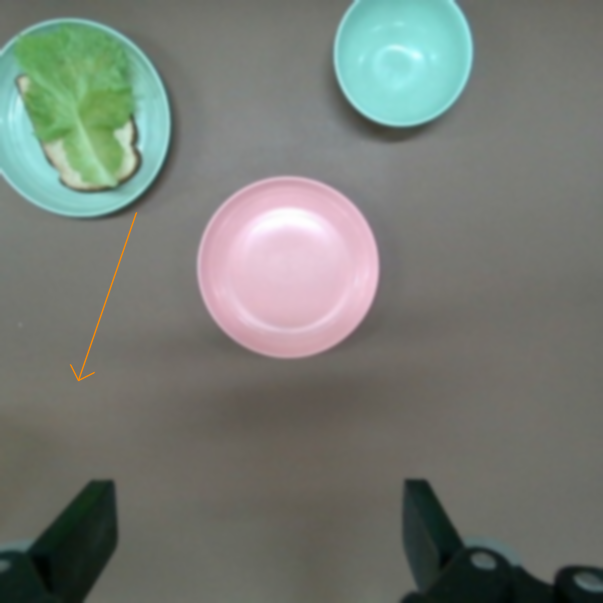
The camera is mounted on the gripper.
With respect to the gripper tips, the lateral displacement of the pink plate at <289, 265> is 7 mm right.
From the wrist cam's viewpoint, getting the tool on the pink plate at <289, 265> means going up.
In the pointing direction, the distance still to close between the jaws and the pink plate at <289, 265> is 394 mm.
